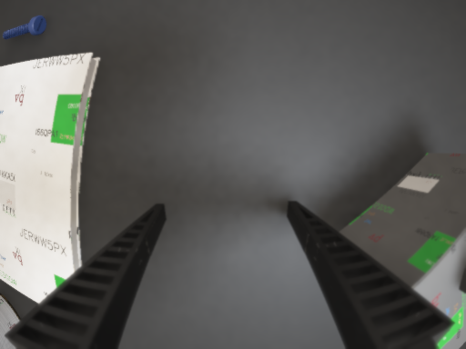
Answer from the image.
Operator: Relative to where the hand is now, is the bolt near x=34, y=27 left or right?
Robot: Left.
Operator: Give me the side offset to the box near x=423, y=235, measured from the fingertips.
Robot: 3.0 in to the right.
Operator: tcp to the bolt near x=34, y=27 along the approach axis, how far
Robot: 1.1 in.
